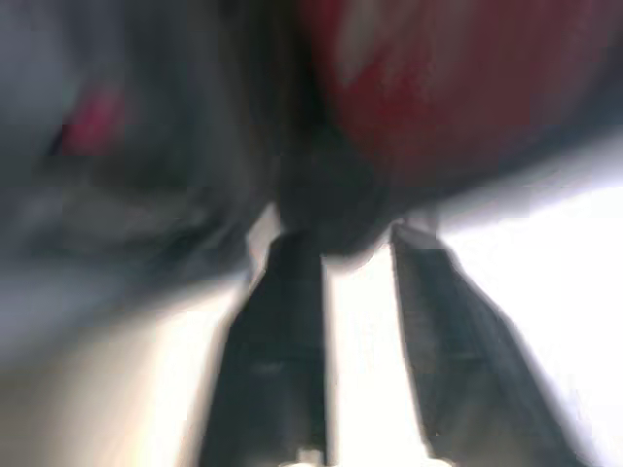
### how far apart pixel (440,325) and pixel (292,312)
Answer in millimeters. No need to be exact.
26 millimeters

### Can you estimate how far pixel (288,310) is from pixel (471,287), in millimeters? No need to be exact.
34 millimeters

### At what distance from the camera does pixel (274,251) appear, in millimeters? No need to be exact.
82 millimeters

